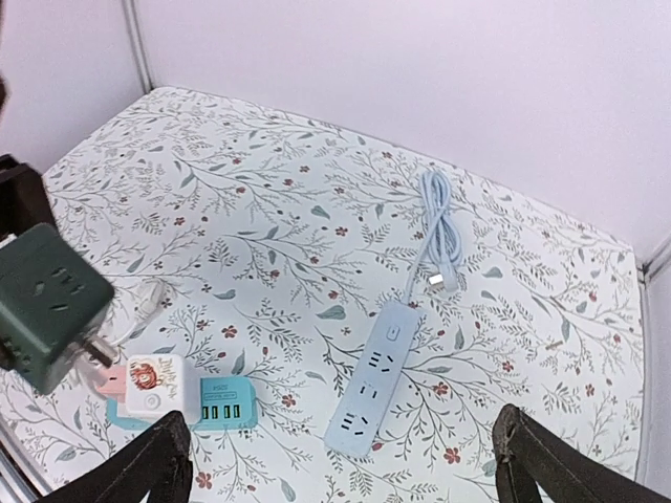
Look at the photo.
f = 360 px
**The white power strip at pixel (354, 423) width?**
I'd say 4.4 cm.

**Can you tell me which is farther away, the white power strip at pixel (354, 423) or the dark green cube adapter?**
That would be the white power strip.

